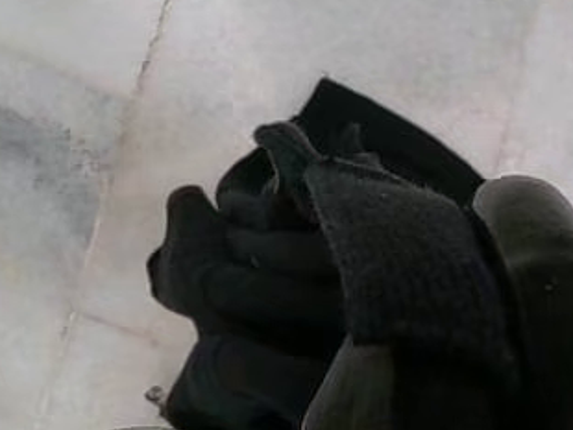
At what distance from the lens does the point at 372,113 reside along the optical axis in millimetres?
663

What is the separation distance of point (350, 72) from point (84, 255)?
0.28 meters

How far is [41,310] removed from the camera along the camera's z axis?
63.4 centimetres

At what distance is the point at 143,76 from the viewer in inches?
26.08

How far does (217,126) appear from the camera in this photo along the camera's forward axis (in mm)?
660

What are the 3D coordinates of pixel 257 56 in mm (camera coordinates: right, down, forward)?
(-24, -138, 669)

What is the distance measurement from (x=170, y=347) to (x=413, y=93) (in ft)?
1.00

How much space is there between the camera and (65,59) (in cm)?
66.2

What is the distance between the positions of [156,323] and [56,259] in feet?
0.32

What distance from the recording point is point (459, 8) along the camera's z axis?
2.251ft

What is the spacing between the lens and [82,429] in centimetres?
62.4

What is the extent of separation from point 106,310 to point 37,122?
0.17 meters

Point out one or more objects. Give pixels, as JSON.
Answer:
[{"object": "bunched black garment", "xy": [252, 270]}]

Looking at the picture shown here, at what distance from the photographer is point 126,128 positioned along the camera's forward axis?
65.6 cm

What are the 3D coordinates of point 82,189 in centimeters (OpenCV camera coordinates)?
(-16.9, -2.1, 64.8)
